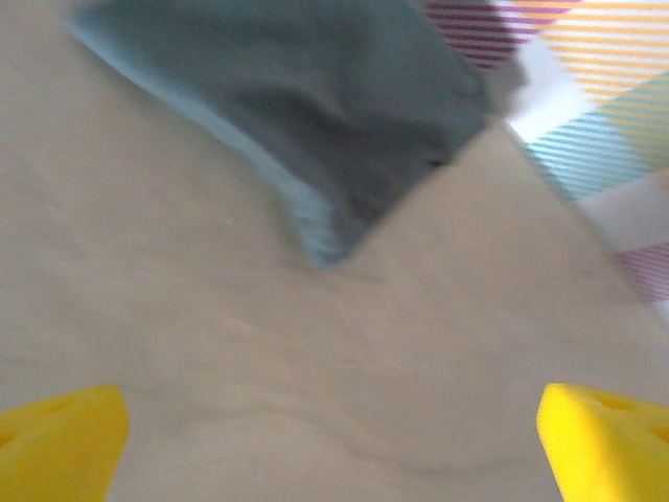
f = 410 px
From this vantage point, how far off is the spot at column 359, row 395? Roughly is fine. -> 29 centimeters
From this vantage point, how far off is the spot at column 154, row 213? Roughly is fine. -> 26 centimeters
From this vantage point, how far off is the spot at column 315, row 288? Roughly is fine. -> 29 centimeters
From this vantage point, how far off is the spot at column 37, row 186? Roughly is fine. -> 23 centimeters
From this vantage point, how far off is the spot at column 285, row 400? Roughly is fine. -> 27 centimeters
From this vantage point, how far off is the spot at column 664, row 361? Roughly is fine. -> 47 centimeters
